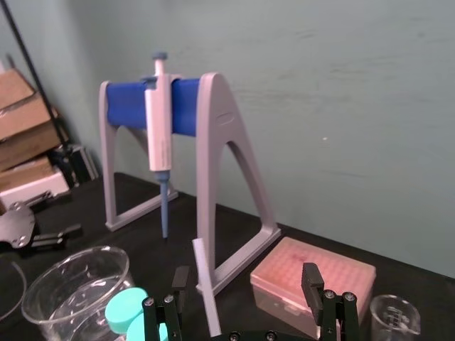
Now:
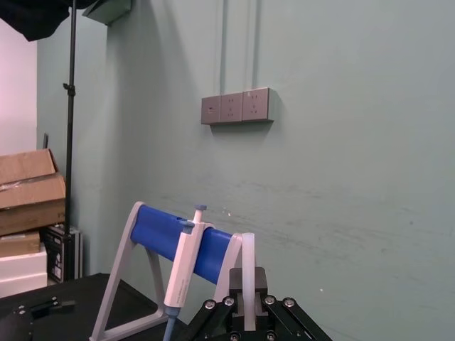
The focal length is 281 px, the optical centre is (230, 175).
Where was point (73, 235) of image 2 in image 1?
[78, 151]
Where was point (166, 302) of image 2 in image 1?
[151, 168]
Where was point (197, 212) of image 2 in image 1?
[157, 62]
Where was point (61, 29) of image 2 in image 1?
out of view
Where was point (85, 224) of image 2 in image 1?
[87, 139]
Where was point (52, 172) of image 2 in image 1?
[31, 93]
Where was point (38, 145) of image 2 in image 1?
[7, 71]
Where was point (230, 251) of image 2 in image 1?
[202, 95]
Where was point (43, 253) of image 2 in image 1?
[58, 174]
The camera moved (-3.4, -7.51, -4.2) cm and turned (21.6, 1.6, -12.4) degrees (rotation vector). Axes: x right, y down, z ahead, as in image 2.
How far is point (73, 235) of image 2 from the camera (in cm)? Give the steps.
Match in image 1: (78, 151)
Lens distortion: small
With the camera's turn undone = (78, 151) rotated by (-21.6, -1.6, 12.4) degrees = (62, 224)
Disparity in x = 62 - 73 = -11 px
Pixels from centre = 62 - 230 = -168 px
Depth = (focal length × move right - pixels from centre × move ahead) / disparity = (281 × (-3.4) - (-168) × (-4.2)) / (-11) = (-955.4 - 705.6) / (-11) = -1661 / (-11) = 151.0 cm
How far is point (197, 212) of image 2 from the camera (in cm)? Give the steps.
Match in image 1: (157, 62)
Lens distortion: small
With the camera's turn undone = (157, 62) rotated by (-21.6, -1.6, 12.4) degrees = (168, 160)
Disparity in y = 160 - 212 = -52 px
Pixels from centre = 160 - 175 = -15 px
Depth = (focal length × move down - pixels from centre × move ahead) / disparity = (281 × (-7.51) - (-15) × (-4.2)) / (-52) = (-2110.31 - 63) / (-52) = -2173.31 / (-52) = 41.8 cm
